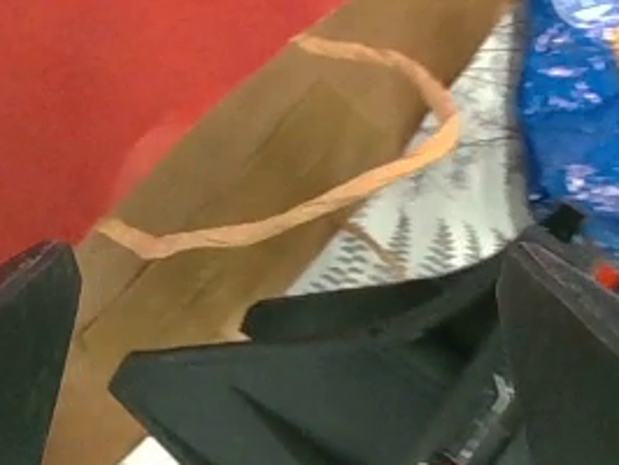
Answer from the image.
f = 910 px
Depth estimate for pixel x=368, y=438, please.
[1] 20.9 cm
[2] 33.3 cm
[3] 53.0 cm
1

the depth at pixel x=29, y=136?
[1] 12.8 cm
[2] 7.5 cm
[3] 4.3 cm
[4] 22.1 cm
4

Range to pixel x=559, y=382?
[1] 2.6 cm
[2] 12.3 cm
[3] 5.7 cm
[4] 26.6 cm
2

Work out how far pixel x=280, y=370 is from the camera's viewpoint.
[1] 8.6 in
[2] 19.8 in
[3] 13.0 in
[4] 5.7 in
1

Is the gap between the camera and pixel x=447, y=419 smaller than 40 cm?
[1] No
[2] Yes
2

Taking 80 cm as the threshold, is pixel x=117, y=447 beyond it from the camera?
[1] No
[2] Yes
1

